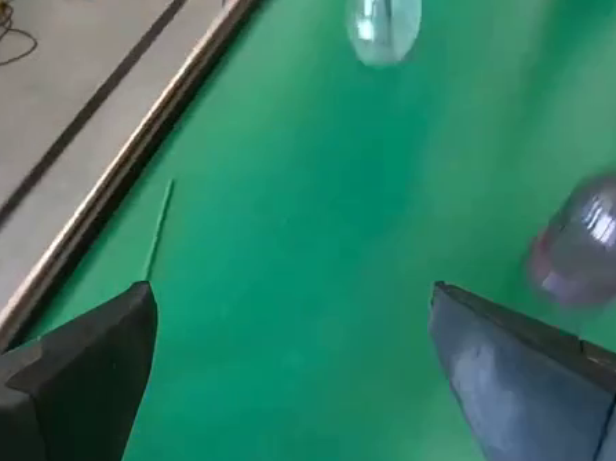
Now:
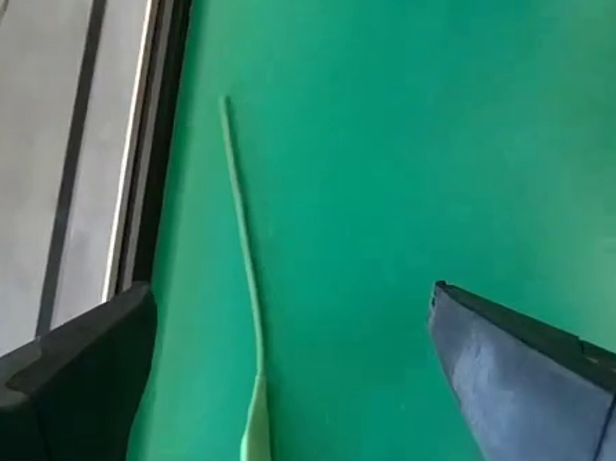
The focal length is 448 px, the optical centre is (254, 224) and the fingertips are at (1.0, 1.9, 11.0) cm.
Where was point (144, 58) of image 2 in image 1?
[135, 142]
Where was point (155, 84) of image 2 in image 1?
[129, 162]
